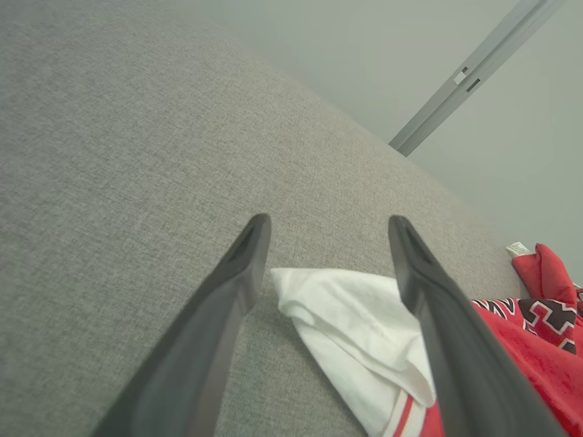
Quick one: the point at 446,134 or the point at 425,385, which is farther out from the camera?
the point at 446,134
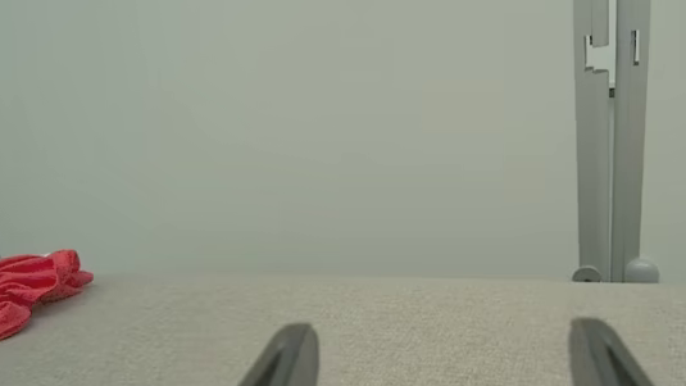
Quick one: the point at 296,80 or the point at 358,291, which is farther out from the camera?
the point at 296,80
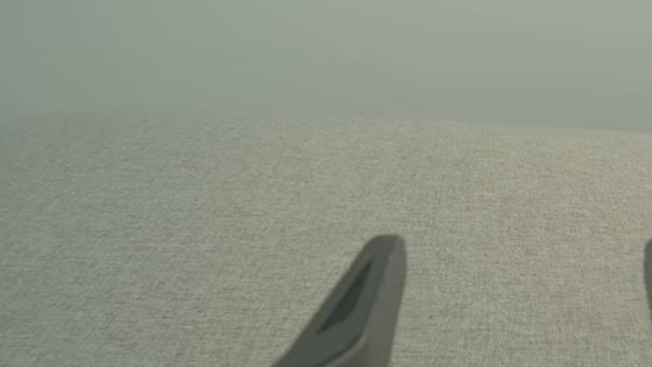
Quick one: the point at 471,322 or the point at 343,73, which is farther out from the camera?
the point at 343,73
